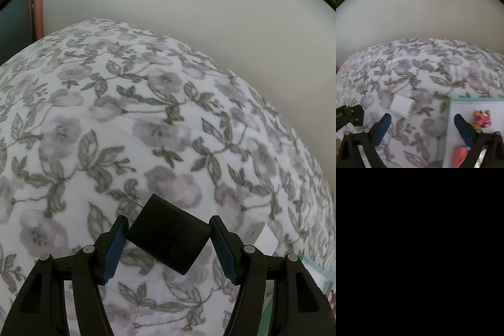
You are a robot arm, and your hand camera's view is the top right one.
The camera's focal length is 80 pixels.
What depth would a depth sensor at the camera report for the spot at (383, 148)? about 12.9 centimeters
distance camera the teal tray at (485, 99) about 12.8 centimeters
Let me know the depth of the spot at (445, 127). about 14.1 centimeters
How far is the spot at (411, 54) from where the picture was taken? about 27.8 centimeters
